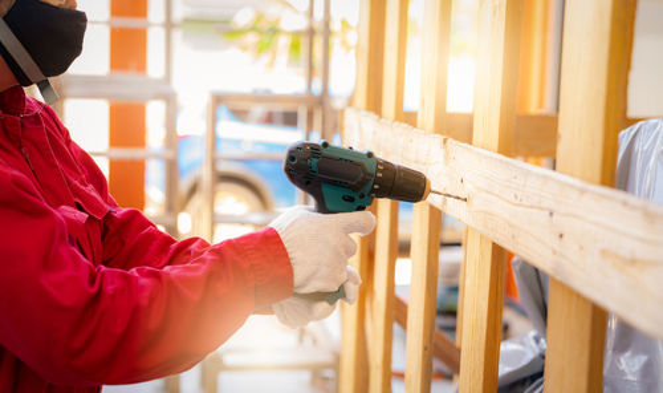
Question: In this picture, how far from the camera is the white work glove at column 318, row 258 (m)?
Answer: about 1.168 m

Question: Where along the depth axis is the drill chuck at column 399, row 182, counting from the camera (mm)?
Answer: about 1199 mm

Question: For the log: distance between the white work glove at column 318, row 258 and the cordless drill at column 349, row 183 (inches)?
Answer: about 4.0 in

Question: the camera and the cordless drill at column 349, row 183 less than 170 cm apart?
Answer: yes

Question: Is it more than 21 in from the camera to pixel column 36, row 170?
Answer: yes

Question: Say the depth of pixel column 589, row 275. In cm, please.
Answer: about 91.9 cm

